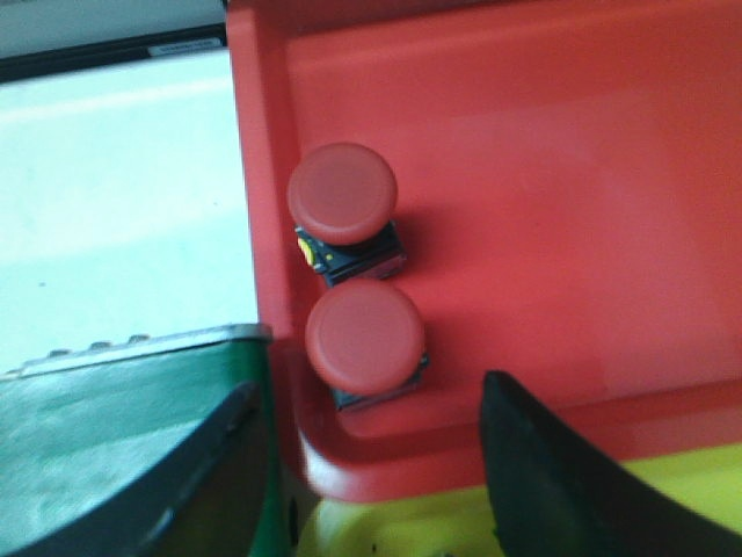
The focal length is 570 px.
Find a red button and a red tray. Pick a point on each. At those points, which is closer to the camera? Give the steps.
Red button: pixel (364, 327), depth ≈ 18.6 cm
Red tray: pixel (558, 136), depth ≈ 28.5 cm
Compare the depths: 18.6 < 28.5
Closer: red button
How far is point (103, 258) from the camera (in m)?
0.280
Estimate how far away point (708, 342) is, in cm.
25.0
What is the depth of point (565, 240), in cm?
26.8
